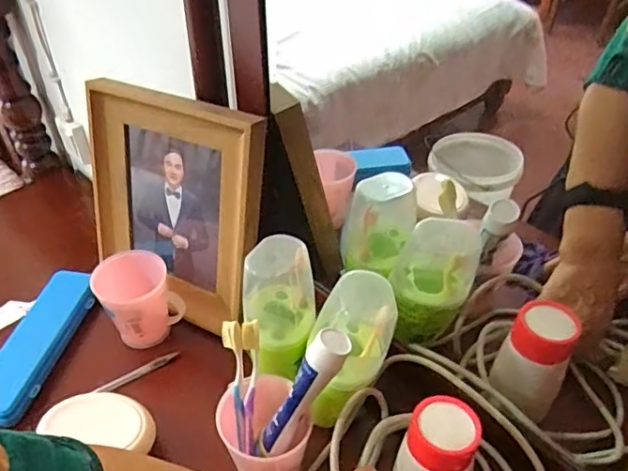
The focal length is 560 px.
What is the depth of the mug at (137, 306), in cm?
74.0
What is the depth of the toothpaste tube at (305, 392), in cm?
51.7
